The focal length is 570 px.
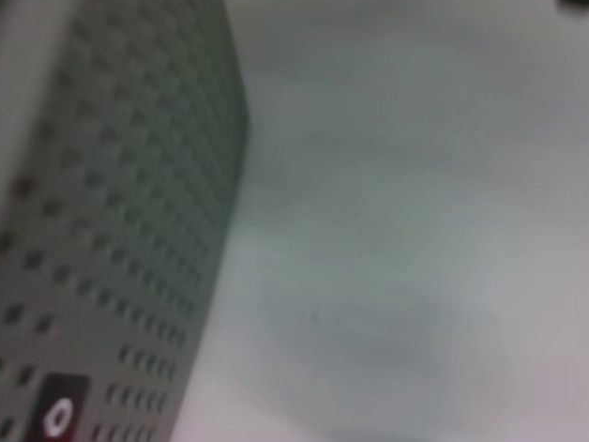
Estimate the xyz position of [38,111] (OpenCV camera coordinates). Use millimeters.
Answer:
(-38, -16, 86)

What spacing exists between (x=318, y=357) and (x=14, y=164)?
0.16m

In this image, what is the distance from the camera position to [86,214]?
0.392ft

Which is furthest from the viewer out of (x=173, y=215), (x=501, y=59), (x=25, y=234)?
(x=501, y=59)

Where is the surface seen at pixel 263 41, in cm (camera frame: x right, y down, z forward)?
(-1.5, -8.4, 27.0)

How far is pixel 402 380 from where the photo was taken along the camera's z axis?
0.22 metres

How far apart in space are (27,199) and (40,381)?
0.04 meters

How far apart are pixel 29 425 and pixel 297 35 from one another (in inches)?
8.18

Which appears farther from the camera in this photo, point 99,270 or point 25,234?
point 99,270

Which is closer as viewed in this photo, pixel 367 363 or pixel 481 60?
pixel 367 363

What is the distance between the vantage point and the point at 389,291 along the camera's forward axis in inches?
9.05

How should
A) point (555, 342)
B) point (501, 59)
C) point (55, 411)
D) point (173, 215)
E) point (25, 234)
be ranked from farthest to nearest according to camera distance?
point (501, 59) → point (555, 342) → point (173, 215) → point (55, 411) → point (25, 234)

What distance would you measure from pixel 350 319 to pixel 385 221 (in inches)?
1.71

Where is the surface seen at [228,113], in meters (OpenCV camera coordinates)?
(-0.024, -0.038, 0.203)

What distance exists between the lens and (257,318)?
0.23 metres

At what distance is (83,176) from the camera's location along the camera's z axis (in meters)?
0.12

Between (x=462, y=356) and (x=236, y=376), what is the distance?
8.7 centimetres

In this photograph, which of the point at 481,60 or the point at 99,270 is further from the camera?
the point at 481,60

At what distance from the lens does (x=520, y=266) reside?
9.01 inches

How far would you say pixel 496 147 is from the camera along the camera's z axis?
245mm

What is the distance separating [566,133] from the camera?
0.24 metres

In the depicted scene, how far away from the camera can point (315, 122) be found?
0.837 ft

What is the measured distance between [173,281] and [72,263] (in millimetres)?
59
